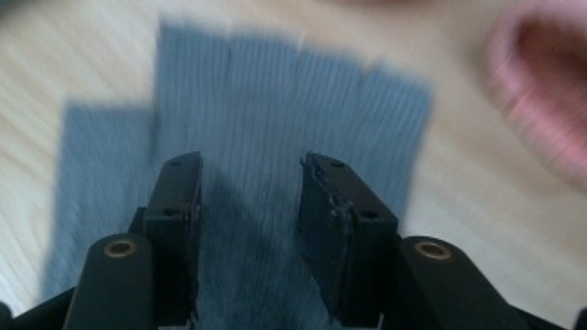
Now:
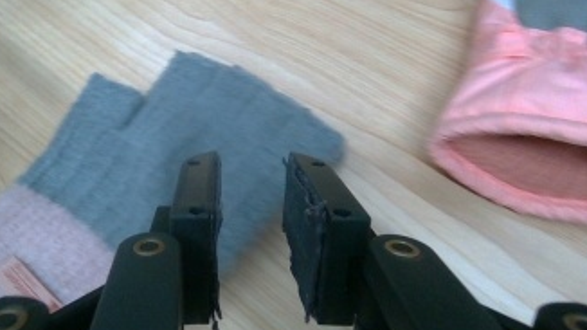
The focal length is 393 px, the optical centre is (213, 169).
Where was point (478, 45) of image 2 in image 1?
out of view
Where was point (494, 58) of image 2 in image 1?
out of view
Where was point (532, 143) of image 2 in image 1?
out of view
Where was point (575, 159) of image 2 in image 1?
out of view
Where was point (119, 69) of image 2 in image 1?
out of view
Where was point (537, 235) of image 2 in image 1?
[334, 19]
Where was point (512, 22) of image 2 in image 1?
out of view
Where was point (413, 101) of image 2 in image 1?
out of view
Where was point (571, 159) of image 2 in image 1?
out of view
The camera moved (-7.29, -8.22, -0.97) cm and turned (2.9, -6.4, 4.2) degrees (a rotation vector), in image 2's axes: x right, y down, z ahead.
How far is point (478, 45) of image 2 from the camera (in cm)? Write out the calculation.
In image 1: out of view, so can't triangulate
Estimated depth ≈ 17.4 cm
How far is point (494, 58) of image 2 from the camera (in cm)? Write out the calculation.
In image 1: out of view, so can't triangulate
Estimated depth ≈ 16.1 cm
